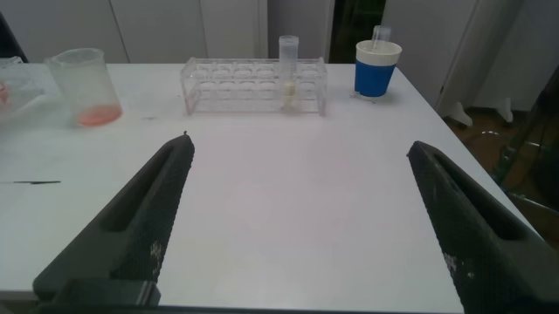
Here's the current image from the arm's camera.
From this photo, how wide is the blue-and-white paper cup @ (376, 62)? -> 6.4 centimetres
